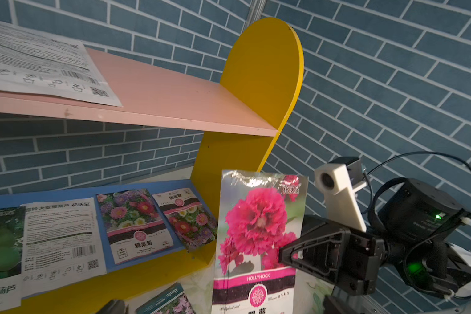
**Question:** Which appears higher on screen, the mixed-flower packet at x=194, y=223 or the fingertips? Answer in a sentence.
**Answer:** The mixed-flower packet at x=194, y=223 is higher in the image.

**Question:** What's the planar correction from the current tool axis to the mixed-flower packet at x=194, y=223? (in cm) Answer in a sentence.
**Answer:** Aligning the claw with the mixed-flower packet at x=194, y=223 in the gripper's frame takes 7.0 centimeters left and 21.5 centimeters down.

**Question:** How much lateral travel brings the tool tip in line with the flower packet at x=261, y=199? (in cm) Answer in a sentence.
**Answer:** The TCP must translate sideways to align with the flower packet at x=261, y=199, by 4.1 centimeters right.

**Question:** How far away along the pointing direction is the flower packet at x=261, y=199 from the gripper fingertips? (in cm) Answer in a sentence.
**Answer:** The approach-axis offset between the TCP and the flower packet at x=261, y=199 is 13.0 centimeters.

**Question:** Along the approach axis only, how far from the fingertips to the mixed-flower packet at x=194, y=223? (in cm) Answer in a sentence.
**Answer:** Along the gripper's pointing direction, the mixed-flower packet at x=194, y=223 lies ahead of the fingertips by 33.9 centimeters.

